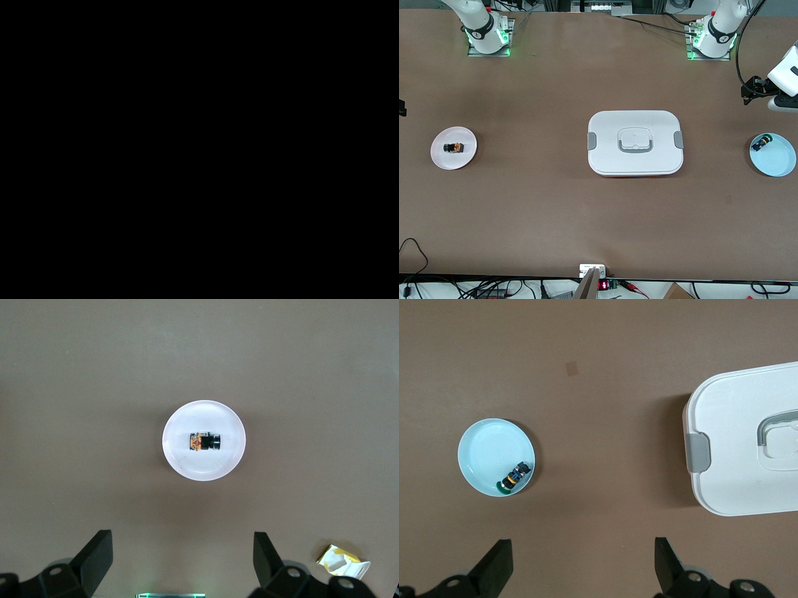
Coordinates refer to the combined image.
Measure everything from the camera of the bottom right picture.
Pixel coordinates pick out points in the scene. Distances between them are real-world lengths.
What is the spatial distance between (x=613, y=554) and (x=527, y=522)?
0.737 ft

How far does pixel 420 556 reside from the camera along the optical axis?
630 mm

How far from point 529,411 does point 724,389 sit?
40.0cm

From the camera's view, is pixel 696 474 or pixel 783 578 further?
pixel 783 578

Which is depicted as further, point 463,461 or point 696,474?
point 463,461

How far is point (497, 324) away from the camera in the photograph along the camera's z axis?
0.53 m

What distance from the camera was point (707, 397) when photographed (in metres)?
0.37

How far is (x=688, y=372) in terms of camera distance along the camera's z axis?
0.52 m

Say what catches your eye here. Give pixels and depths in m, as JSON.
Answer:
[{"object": "light blue plate", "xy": [487, 449], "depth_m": 0.571}]

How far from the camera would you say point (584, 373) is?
532mm

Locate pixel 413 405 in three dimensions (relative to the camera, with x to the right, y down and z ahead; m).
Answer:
(-0.448, -0.110, 0.572)

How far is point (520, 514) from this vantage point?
59.2cm

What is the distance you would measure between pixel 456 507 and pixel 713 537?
2.077 ft

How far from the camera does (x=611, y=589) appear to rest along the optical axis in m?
0.60

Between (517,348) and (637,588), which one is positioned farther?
(637,588)

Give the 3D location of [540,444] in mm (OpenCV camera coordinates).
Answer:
(-140, -16, 563)

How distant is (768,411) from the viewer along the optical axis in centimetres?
36.8

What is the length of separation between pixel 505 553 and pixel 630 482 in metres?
0.44
